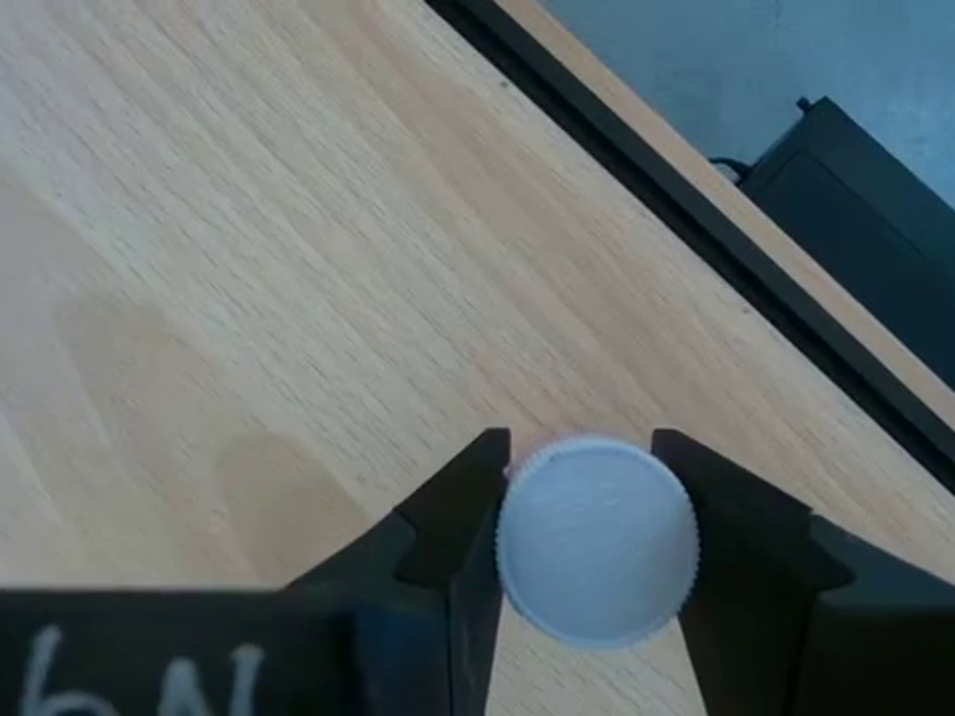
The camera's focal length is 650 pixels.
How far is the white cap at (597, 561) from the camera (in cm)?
8.4
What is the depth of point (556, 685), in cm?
13.9
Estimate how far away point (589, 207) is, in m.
0.143
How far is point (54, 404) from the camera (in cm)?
14.2
